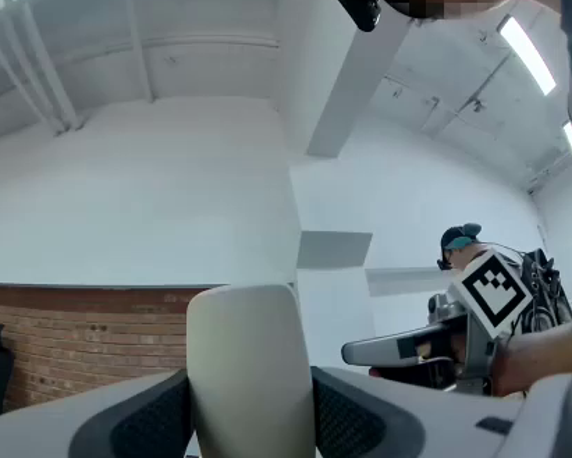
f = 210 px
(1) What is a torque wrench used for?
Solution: It is used to tighten a bolt or nut to a specific torque.
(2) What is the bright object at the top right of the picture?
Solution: It is a ceiling light.
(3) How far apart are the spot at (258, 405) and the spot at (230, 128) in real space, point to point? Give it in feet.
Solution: 5.8
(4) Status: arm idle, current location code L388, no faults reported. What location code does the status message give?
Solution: The location code is L388.
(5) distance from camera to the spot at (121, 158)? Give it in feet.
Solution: 3.9
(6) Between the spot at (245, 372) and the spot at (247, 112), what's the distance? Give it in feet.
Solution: 6.5
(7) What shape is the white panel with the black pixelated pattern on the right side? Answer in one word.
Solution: Square
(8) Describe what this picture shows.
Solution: A low, upward-looking view of a room with white walls, a brick section and a high ceiling, with gripper parts in the foreground and a person in a cap holding a device on the right.
